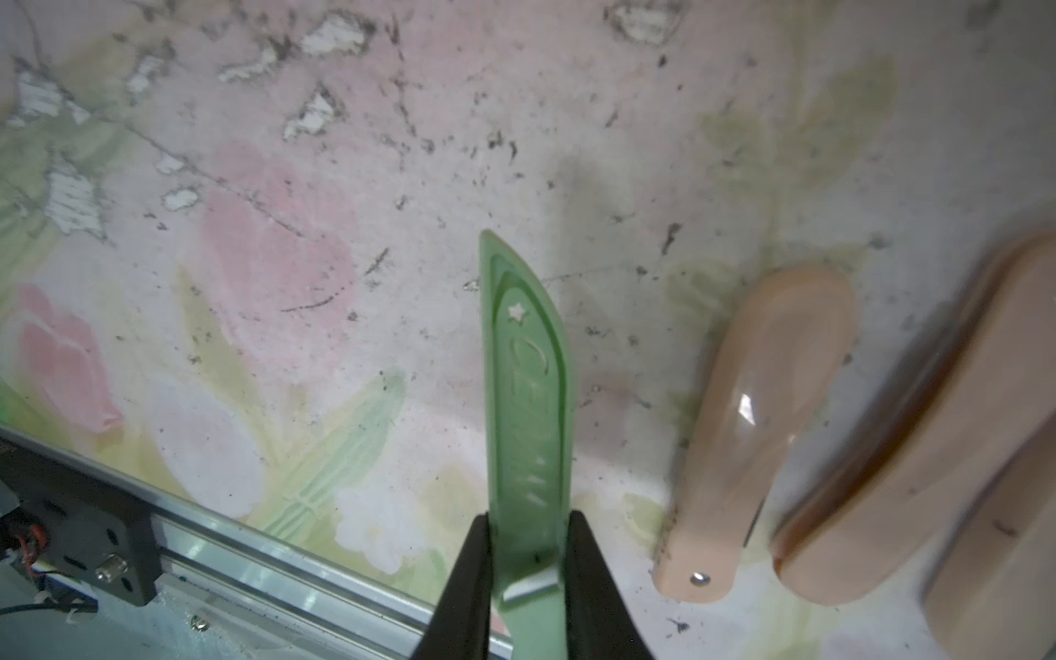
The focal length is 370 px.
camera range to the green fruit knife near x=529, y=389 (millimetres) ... 80
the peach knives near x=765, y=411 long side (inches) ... 3.9
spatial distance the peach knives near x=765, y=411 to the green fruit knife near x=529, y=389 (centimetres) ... 5.7
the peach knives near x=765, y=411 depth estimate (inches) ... 3.4
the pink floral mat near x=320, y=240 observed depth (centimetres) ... 11.0
